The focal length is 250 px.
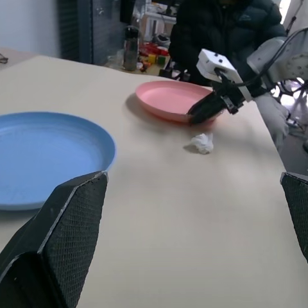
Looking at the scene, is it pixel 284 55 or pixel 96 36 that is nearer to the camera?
pixel 284 55

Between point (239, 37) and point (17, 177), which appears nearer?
point (17, 177)

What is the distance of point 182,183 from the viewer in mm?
332

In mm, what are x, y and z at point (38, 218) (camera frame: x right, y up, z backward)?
(-30, -17, -67)

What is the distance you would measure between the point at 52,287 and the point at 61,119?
1.195ft

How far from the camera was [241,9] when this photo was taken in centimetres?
97.7

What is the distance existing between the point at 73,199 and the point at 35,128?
1.127 ft

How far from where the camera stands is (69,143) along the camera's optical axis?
1.184ft

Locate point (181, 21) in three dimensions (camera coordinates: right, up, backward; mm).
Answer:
(124, 589, -1107)

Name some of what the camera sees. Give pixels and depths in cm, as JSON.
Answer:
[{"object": "dark jacket", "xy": [228, 33], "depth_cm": 102.1}]

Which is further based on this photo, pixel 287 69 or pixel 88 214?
pixel 287 69

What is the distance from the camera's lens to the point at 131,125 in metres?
0.441

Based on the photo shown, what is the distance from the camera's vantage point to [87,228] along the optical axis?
0.082 meters

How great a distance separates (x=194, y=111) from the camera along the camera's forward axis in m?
0.451

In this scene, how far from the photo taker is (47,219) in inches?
2.60

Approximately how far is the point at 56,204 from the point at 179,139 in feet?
1.182

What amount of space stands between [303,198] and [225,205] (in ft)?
0.763

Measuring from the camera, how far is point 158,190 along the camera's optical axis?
315mm
